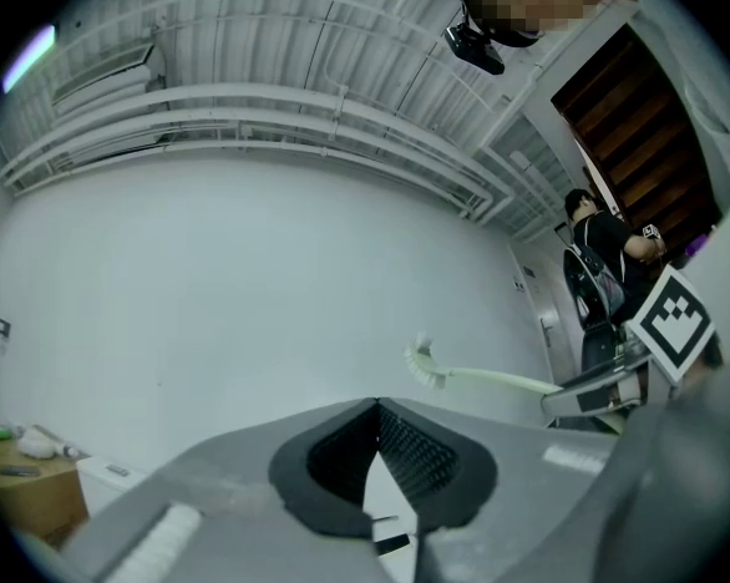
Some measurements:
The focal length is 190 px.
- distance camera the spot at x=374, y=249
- 107.3 centimeters
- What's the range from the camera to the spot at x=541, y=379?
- 115.2 centimeters
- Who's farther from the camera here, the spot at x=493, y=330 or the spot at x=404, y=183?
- the spot at x=404, y=183
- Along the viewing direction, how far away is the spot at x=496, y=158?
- 118.1 centimeters
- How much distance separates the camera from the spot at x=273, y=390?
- 59.2 centimeters
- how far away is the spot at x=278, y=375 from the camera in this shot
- 62.2 centimeters
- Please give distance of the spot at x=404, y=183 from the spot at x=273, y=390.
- 178.2 centimeters
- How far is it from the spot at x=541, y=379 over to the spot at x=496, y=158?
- 192.6 centimeters
